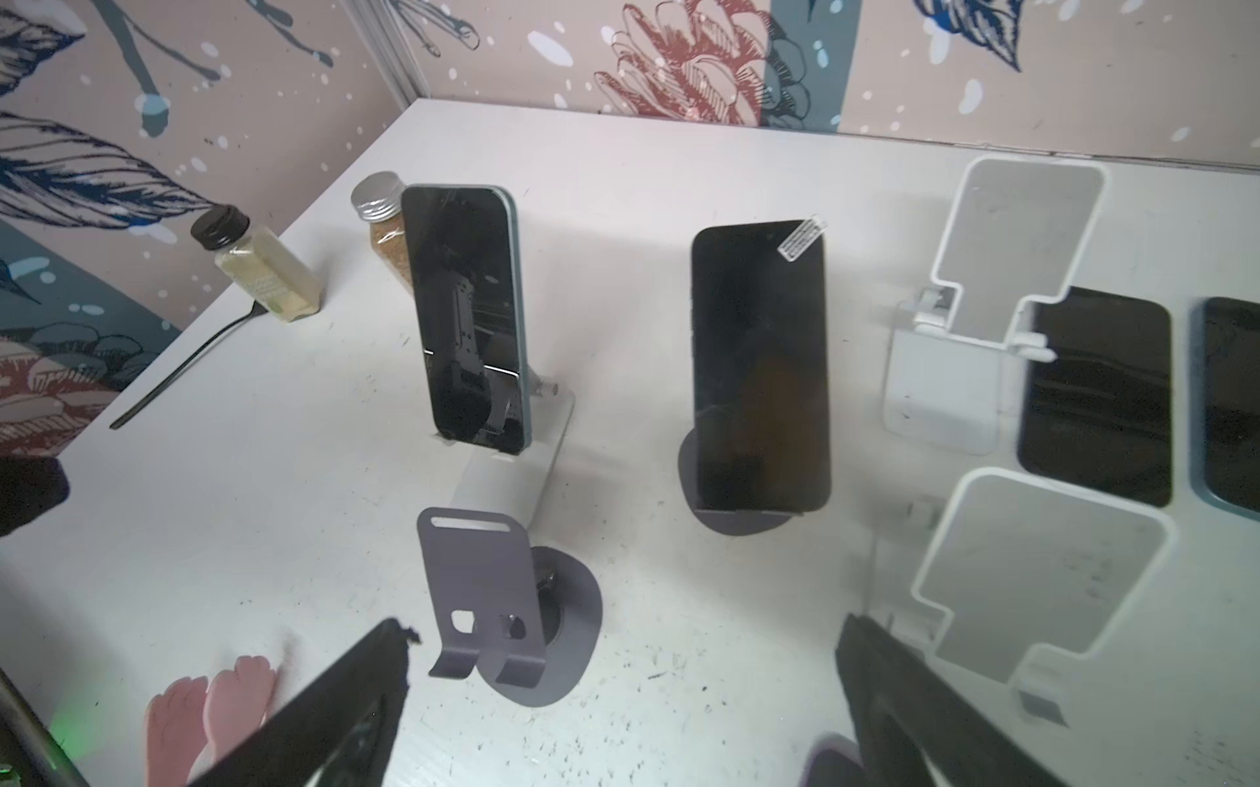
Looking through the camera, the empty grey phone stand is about 22 cm away.
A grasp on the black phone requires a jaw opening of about 7 cm.
